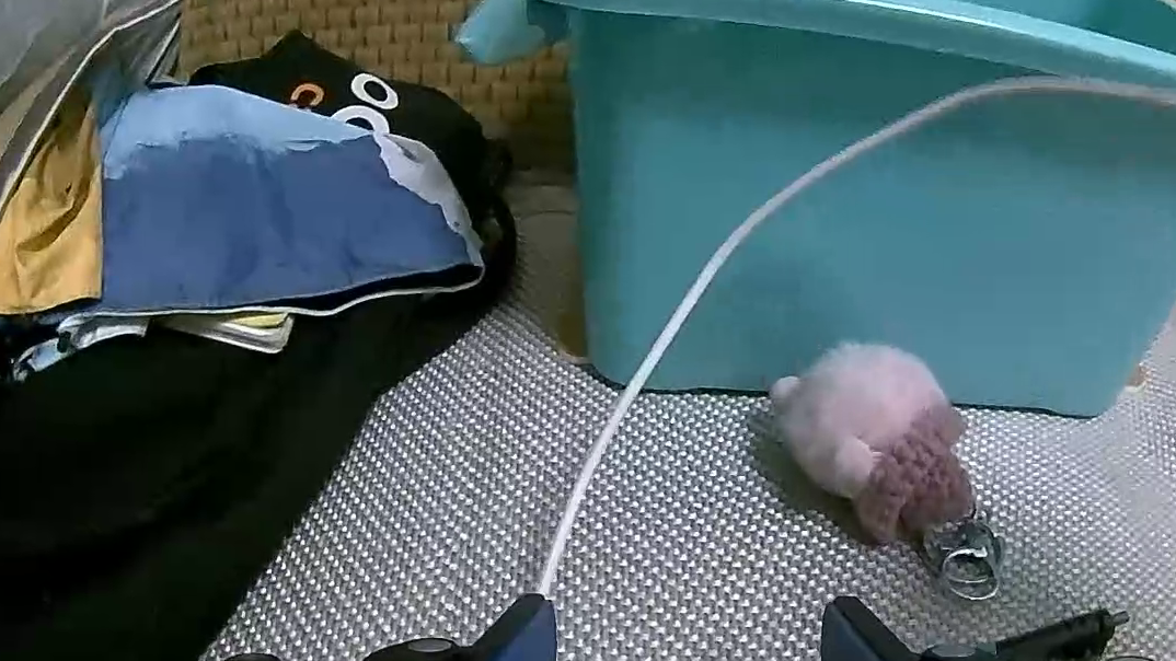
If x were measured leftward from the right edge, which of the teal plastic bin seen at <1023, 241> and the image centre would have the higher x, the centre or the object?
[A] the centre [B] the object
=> [A] the centre
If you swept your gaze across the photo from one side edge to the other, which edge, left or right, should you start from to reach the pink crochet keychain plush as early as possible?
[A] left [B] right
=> [B] right
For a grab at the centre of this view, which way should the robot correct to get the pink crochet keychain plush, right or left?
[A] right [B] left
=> [A] right
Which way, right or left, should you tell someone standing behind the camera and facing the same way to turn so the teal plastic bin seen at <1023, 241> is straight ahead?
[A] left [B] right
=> [B] right
